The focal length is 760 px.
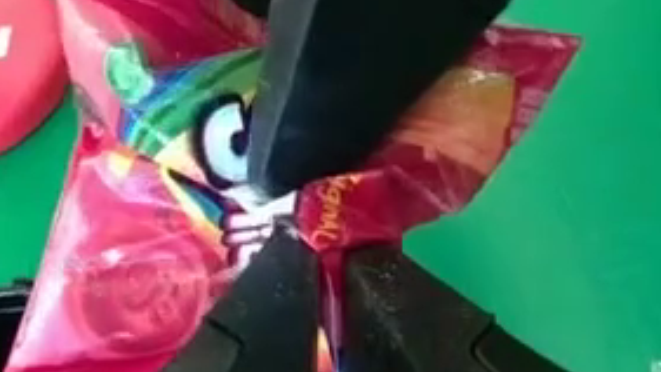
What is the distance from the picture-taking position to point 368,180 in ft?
0.349

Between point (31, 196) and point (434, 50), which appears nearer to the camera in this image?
point (434, 50)

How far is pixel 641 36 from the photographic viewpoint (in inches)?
17.35

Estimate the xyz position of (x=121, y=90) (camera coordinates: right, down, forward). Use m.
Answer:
(-0.032, -0.014, 0.113)

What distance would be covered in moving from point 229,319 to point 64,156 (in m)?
0.419

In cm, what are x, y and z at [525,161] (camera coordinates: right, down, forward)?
(10.2, -1.4, 41.4)

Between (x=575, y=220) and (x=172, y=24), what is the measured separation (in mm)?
321

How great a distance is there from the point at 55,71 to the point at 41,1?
0.060 m

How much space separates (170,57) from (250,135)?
0.020 metres

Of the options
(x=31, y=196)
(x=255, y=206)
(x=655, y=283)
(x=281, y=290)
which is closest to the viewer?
(x=281, y=290)

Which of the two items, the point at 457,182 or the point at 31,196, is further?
the point at 31,196

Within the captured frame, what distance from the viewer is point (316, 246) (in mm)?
100

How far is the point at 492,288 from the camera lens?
0.385 m

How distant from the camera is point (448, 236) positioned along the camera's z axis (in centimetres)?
40.1

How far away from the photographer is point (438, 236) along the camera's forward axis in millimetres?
402

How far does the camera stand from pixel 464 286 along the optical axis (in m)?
0.387

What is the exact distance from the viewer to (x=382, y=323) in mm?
79
